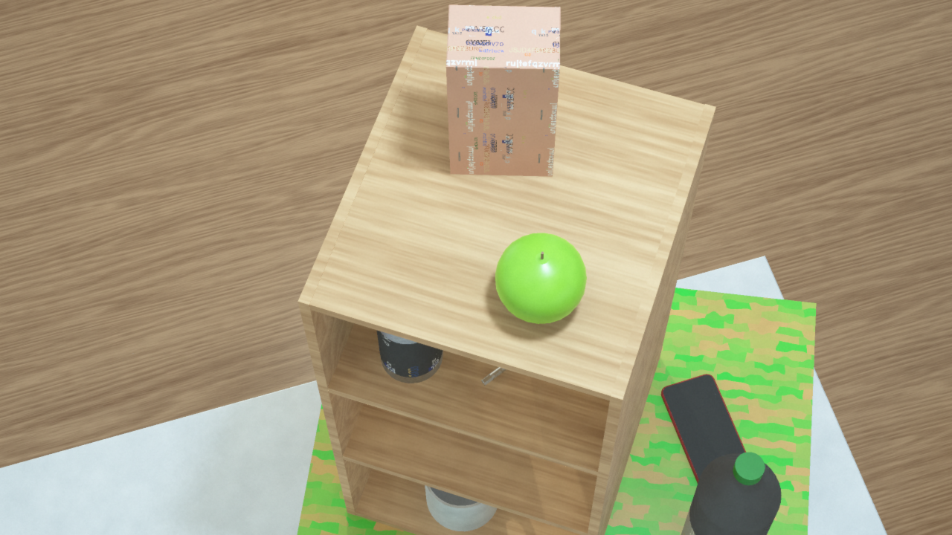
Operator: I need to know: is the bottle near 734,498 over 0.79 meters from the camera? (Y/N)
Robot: Y
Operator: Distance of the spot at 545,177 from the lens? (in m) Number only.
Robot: 1.50
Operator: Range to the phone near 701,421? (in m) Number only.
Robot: 1.99
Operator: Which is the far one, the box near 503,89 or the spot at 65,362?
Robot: spot at 65,362
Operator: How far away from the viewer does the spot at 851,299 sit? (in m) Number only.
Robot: 3.01
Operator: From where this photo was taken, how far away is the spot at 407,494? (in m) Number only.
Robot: 1.95
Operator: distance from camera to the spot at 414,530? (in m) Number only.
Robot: 1.93
